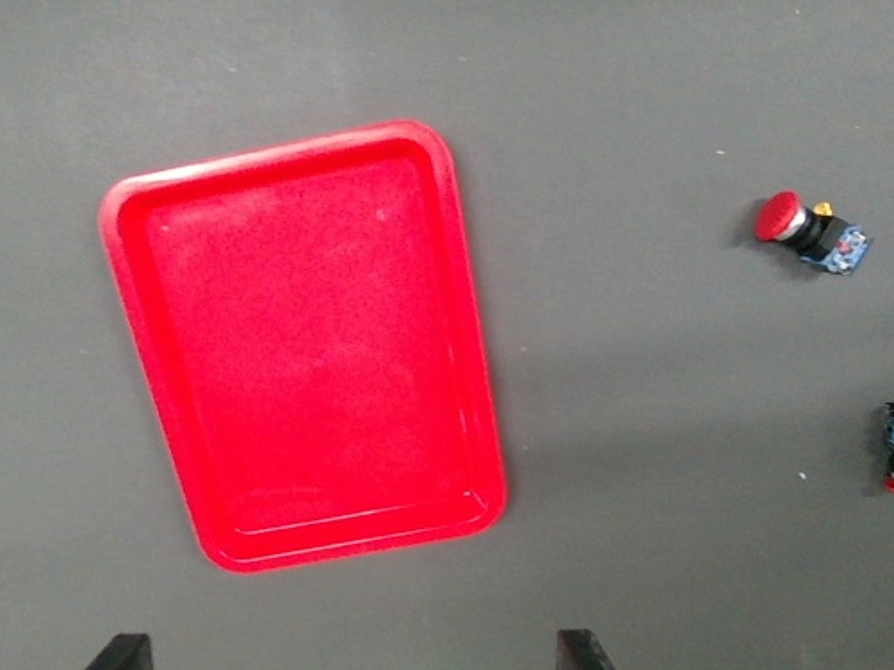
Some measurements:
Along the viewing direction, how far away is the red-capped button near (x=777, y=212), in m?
0.514 m
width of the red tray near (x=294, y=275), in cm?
26.4 cm
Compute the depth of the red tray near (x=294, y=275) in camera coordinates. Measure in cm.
54.8 cm
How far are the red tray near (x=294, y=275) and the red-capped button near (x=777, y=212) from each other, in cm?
37.1 cm
